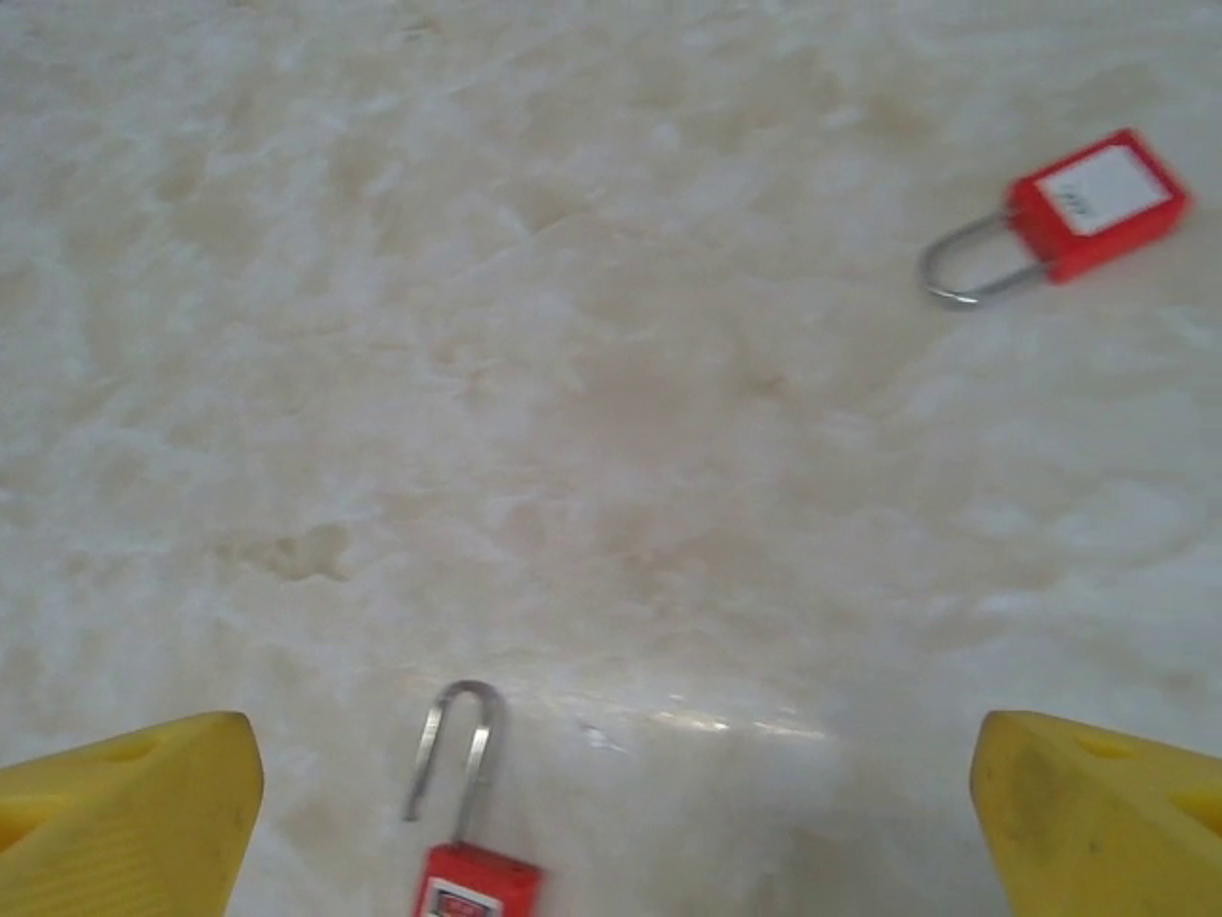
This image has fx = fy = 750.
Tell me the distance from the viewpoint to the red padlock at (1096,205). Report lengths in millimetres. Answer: 265 millimetres
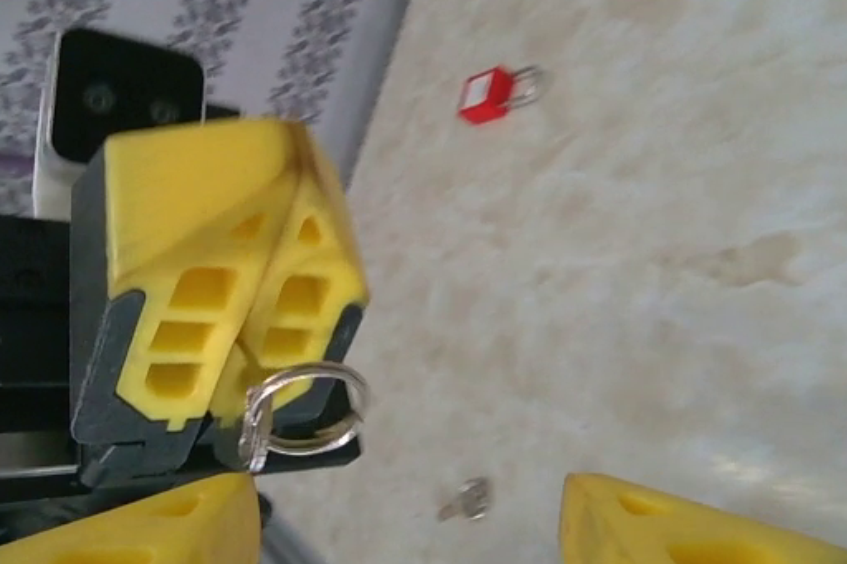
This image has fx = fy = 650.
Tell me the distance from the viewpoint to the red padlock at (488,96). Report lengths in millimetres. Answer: 537 millimetres
